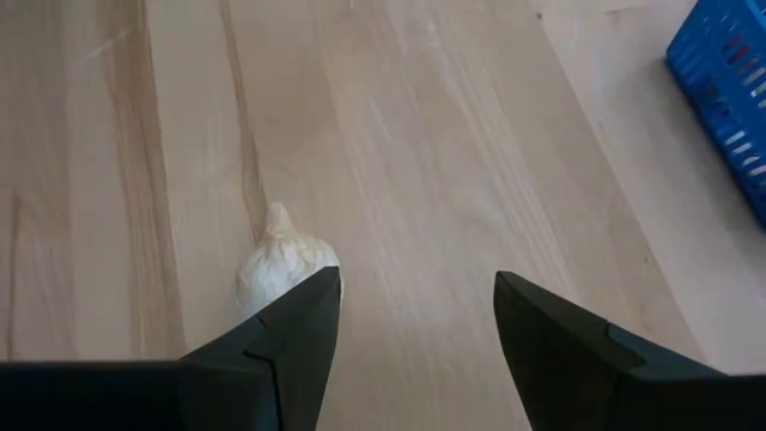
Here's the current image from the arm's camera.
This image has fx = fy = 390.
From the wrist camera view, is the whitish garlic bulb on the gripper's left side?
Yes.

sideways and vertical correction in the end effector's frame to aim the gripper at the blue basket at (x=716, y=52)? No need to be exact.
17 centimeters right, 7 centimeters up.

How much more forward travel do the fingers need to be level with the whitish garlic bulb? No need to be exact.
4 centimeters.

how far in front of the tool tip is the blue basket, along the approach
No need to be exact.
13 centimeters.

